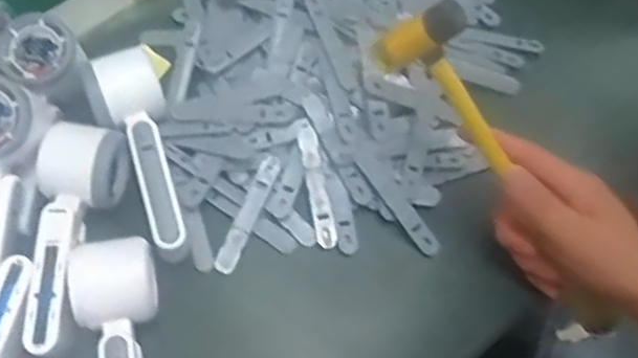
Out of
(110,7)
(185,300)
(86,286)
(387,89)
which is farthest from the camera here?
(110,7)

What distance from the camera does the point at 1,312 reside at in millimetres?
421

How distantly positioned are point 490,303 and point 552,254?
57mm

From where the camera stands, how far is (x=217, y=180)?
0.510 metres

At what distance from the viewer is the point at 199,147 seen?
51.6 cm

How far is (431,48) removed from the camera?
436mm

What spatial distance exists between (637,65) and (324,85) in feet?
1.350

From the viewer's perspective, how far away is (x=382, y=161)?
0.517 metres

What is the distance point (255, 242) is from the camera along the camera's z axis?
497 mm

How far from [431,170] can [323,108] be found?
0.317 feet

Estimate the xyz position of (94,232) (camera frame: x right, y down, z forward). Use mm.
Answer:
(-163, 39, 476)

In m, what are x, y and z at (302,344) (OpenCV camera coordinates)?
(-0.012, 0.118, 0.473)

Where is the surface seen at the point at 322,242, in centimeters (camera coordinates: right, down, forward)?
(0.2, 4.8, 50.4)

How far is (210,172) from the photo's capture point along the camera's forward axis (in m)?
0.510

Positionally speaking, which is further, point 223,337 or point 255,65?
point 255,65

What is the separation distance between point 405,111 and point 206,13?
0.188m

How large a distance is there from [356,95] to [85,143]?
0.209 m

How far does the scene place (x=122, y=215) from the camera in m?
0.482

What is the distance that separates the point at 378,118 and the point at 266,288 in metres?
0.156

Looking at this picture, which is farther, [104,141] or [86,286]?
[104,141]

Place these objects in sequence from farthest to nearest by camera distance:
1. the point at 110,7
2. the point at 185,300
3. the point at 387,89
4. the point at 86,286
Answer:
the point at 110,7 > the point at 387,89 > the point at 185,300 > the point at 86,286

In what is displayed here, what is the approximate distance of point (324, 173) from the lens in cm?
51.4

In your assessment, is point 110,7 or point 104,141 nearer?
point 104,141
